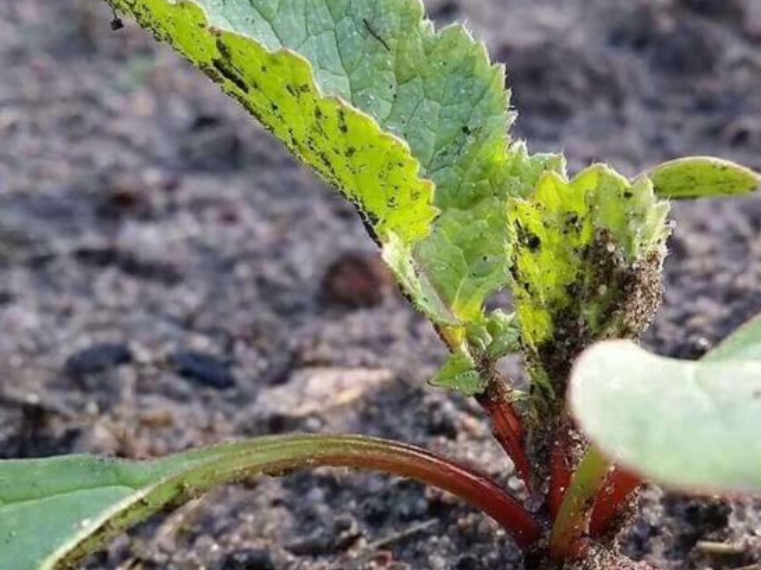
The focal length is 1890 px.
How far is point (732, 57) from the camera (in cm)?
34.2
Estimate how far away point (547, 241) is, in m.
0.166
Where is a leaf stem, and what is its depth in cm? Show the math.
Position in the image: (365, 457)
Endpoints: (176, 457), (535, 521)
Size in the image = sqrt((535 - 176)^2 + (521 - 457)^2) = 365 px
Actual size ≈ 3.4 cm
Distance = focal length * actual size / size in the image = 1890 * 3.4 / 365 = 17.6 cm
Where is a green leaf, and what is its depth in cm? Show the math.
Position in the image: (584, 265)
Endpoints: (542, 390), (615, 173)
Size in the image = sqrt((615 - 542)^2 + (390 - 173)^2) = 229 px
Actual size ≈ 2.0 cm
Distance = focal length * actual size / size in the image = 1890 * 2.0 / 229 = 16.5 cm
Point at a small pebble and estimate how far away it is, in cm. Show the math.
Position in the image: (357, 280)
Endpoints: (322, 285), (392, 276)
Size in the image = sqrt((392 - 322)^2 + (285 - 276)^2) = 71 px
Actual size ≈ 1.0 cm
Distance = focal length * actual size / size in the image = 1890 * 1.0 / 71 = 26.6 cm
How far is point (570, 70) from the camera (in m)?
0.340
